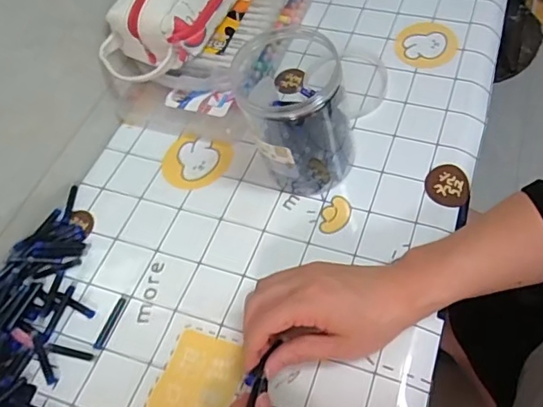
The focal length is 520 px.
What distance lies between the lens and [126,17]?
1.875 feet

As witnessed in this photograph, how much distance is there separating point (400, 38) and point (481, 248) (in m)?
0.344

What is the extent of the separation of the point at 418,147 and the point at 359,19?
22.6 cm

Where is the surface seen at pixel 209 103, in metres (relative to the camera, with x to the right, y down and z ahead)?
(-0.070, -0.118, 0.618)

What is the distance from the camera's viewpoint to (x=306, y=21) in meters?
0.690

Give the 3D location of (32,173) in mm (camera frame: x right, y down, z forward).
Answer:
(-241, -35, 586)

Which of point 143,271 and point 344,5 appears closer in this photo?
point 143,271

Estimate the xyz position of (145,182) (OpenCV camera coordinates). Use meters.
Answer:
(-0.137, -0.027, 0.618)

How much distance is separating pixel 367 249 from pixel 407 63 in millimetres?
255

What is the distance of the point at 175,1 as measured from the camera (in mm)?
572

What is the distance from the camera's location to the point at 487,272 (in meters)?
0.417

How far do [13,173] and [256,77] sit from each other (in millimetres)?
272

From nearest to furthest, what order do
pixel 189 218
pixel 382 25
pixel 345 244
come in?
pixel 345 244 → pixel 189 218 → pixel 382 25

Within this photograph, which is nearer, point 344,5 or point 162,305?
point 162,305

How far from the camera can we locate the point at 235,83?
620mm

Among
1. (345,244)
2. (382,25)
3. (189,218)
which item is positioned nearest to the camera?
(345,244)

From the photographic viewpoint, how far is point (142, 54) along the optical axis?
629 mm

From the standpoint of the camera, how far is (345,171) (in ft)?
1.856

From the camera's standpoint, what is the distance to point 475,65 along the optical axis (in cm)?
60.3

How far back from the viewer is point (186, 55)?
605mm

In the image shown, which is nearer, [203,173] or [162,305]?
[162,305]

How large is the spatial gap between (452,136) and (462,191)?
2.75 inches

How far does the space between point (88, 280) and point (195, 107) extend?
0.210 meters
